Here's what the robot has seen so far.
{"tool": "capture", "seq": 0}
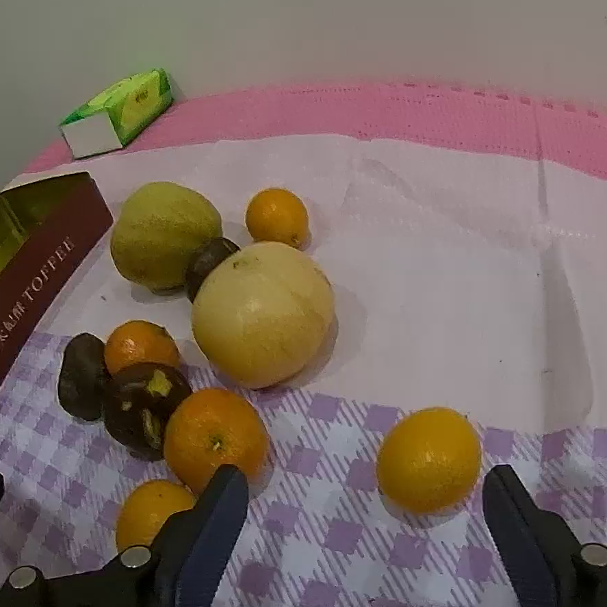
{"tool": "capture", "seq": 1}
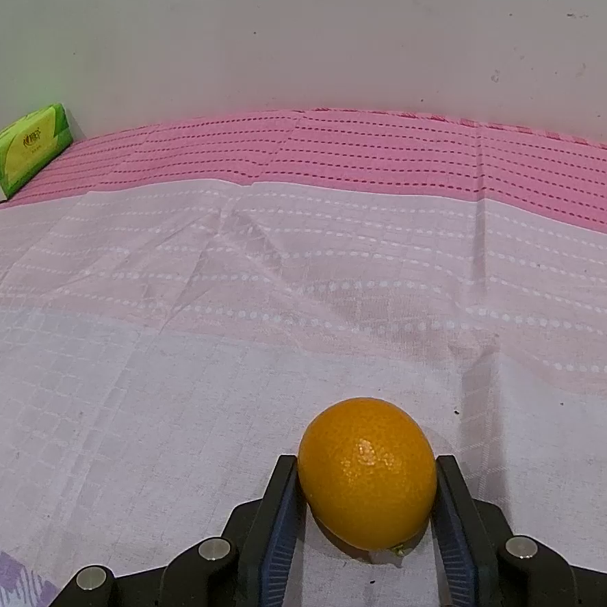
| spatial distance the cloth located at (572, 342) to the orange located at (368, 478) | 110mm |
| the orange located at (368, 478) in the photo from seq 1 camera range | 97mm |
